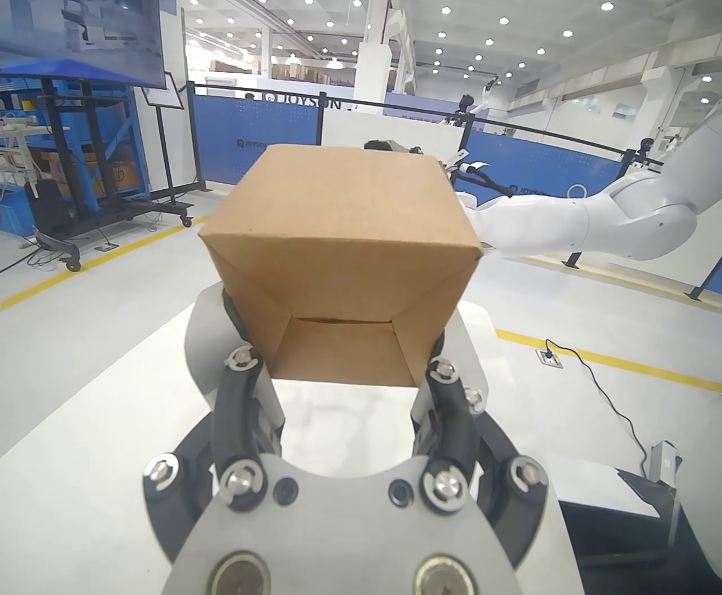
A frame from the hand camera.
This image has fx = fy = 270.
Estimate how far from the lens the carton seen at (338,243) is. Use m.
Somewhere near 0.078 m.
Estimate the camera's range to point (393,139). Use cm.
Roughly 256.0 cm from the viewpoint.
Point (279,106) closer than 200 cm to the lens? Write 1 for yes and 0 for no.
0
